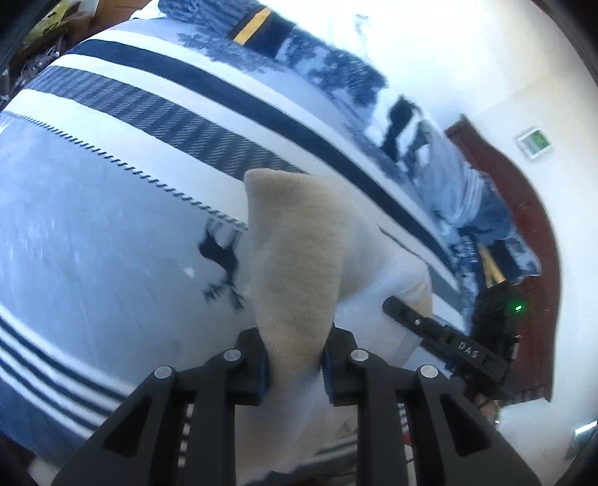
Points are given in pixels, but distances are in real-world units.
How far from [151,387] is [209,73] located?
56.7 cm

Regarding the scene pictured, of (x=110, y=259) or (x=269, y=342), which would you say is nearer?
(x=269, y=342)

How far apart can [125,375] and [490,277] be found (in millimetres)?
1386

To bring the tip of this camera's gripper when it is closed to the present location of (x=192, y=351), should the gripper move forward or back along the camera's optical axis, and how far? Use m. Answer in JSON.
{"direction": "forward", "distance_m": 0.081}

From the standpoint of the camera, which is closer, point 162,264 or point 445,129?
point 162,264

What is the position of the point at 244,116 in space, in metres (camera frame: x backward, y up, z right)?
(-0.386, 0.261, -0.101)

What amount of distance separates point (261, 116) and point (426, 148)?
662mm

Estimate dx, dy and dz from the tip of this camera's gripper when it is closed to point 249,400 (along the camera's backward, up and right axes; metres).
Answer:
(0.067, -0.014, -0.015)

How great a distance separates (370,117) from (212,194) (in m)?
0.720

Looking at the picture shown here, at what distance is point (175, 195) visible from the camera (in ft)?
0.849

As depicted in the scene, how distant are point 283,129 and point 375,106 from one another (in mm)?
500

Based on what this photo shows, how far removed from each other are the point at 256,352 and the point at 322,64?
872 mm

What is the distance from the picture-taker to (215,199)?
0.293 metres

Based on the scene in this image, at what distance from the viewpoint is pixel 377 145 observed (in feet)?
2.502

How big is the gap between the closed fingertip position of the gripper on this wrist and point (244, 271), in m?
0.167

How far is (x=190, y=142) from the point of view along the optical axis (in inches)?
11.63

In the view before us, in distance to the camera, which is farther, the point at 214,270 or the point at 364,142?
the point at 364,142

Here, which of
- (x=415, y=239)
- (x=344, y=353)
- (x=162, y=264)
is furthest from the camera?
(x=415, y=239)

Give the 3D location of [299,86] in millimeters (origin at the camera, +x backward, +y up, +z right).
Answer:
(-577, 506, 10)

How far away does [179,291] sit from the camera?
227mm

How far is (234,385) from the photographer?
0.065 metres

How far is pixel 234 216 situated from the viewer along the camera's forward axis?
0.994 feet

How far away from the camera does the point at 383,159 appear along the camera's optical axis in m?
0.736

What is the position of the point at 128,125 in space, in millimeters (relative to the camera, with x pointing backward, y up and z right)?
(-236, 187, -249)

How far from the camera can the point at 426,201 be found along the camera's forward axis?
0.850 metres

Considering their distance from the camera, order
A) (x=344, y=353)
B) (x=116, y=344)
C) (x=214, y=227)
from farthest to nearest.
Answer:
(x=214, y=227) > (x=116, y=344) > (x=344, y=353)

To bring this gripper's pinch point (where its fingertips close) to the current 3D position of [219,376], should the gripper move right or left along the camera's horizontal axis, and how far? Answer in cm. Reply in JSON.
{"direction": "left", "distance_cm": 2.5}
